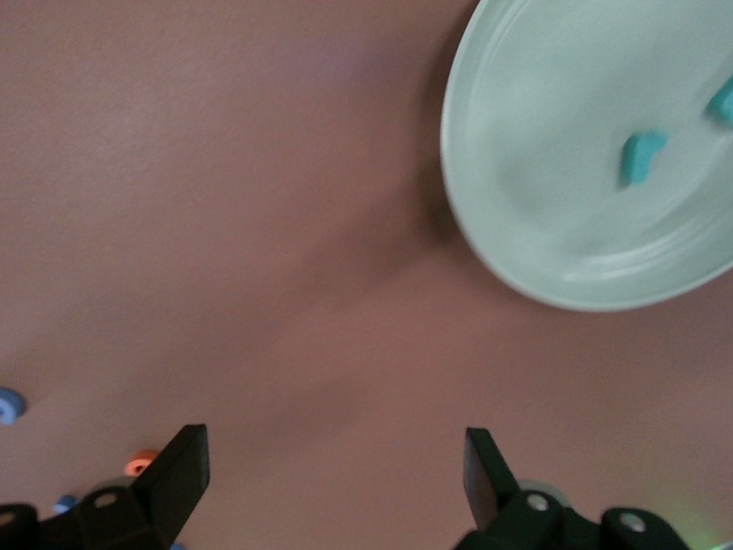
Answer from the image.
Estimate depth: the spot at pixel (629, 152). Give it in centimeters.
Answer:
23.0 centimeters.
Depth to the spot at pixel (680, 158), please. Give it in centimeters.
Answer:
23.4 centimeters.
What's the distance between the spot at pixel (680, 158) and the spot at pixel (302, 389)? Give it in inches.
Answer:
10.2 inches.
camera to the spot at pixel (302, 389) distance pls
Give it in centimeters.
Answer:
29.7 centimeters.
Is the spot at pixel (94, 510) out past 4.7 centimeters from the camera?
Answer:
Yes.
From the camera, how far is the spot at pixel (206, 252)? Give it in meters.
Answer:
0.252 meters.
